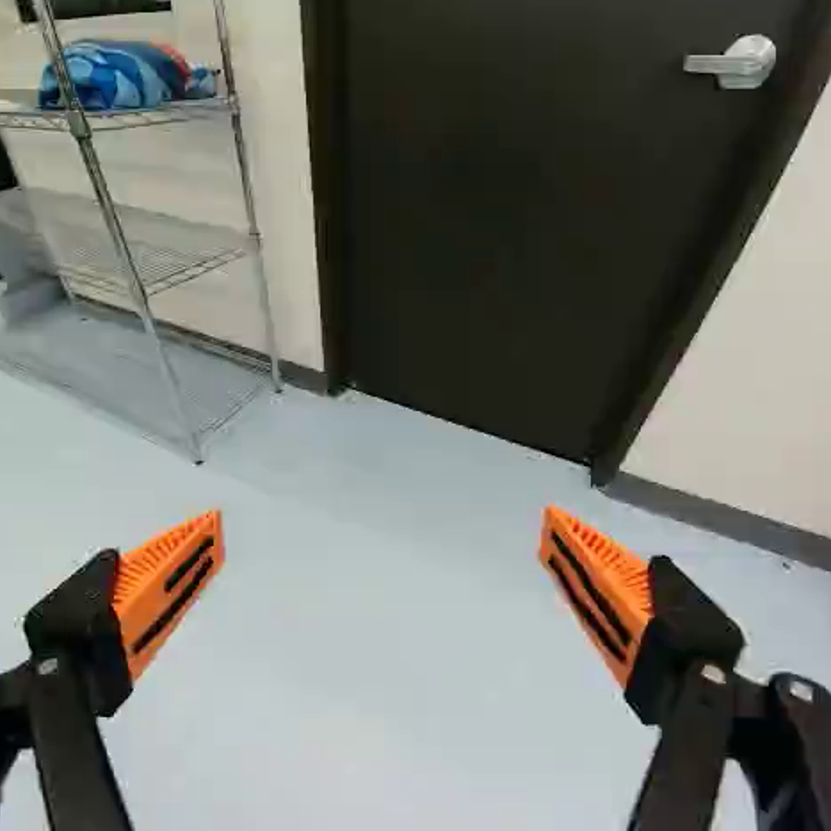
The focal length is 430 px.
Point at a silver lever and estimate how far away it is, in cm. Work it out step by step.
Location: (744, 64)
Opposite edges: (684, 61), (774, 61)
Size in the image = 774 - 684 = 90 px
True size ~ 13.7 cm
Depth = focal length * true size / size in the image = 430 * 13.7 / 90 = 65.5 cm
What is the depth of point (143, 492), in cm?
117.4
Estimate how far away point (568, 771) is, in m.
0.738
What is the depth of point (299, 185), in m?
1.085
